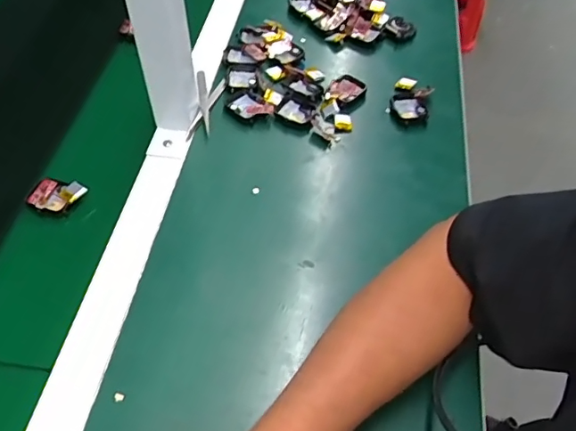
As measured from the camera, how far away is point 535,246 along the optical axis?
334 millimetres

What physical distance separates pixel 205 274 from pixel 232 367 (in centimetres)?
8.7

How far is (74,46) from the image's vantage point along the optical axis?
600mm

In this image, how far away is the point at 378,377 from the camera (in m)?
0.358

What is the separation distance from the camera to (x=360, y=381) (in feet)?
1.149

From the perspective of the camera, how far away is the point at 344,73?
619 millimetres

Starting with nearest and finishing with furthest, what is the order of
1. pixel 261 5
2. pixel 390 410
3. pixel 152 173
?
pixel 390 410 < pixel 152 173 < pixel 261 5

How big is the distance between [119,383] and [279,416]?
0.142m

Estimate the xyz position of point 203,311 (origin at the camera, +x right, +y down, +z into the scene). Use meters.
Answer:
(-0.072, 0.082, 0.449)

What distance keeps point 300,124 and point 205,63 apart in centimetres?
115.2

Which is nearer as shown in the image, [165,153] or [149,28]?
[149,28]

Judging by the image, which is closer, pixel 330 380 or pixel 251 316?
pixel 330 380

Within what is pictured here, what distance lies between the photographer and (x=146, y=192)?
53.3 centimetres

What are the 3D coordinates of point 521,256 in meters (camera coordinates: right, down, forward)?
(0.151, 0.026, 0.340)

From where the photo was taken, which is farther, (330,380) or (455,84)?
(455,84)

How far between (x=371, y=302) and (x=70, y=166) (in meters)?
0.448

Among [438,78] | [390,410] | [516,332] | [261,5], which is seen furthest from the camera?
[261,5]

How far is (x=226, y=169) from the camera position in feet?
1.772

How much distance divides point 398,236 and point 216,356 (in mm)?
202

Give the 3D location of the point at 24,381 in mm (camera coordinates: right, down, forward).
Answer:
(-212, 134, 425)

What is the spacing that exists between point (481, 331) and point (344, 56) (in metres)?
0.386

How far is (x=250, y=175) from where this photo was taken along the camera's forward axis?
1.765ft

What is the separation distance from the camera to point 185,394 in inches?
16.24
